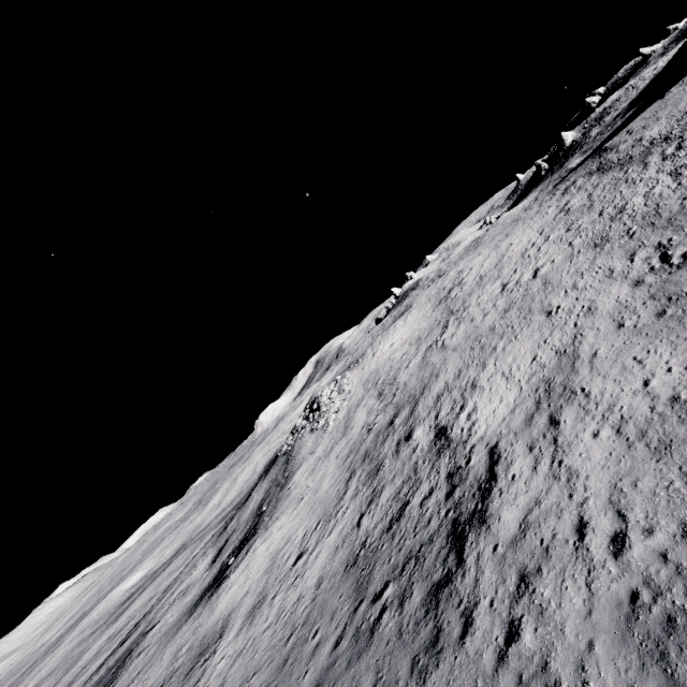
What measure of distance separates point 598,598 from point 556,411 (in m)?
7.44

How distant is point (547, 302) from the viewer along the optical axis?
21.6m

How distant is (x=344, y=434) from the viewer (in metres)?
33.0

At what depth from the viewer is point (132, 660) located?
29.1 m

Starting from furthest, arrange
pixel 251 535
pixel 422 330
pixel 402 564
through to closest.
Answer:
pixel 422 330, pixel 251 535, pixel 402 564

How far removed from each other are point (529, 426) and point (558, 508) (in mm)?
4540

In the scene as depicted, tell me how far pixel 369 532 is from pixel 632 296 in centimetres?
1694

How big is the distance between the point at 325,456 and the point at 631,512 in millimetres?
26140

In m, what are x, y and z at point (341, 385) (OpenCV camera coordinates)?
(-0.20, 5.34, 43.25)

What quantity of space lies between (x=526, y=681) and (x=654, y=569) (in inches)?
144

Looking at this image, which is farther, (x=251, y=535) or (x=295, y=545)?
(x=251, y=535)

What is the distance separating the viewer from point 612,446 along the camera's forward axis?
35.3 ft

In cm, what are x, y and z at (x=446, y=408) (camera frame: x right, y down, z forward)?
(644, 408, 2156)

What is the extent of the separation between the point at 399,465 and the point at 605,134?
166ft

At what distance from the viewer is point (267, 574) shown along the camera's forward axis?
74.5ft

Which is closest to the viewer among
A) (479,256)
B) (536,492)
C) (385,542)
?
(536,492)

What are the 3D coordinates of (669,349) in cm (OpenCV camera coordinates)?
(1143, 21, 1205)

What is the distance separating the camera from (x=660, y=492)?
8.57 metres

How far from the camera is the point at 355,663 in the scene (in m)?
11.4

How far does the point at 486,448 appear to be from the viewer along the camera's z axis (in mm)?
15625

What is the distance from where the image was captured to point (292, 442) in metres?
46.4

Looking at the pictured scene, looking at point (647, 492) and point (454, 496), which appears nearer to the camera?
point (647, 492)

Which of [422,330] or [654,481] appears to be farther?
[422,330]
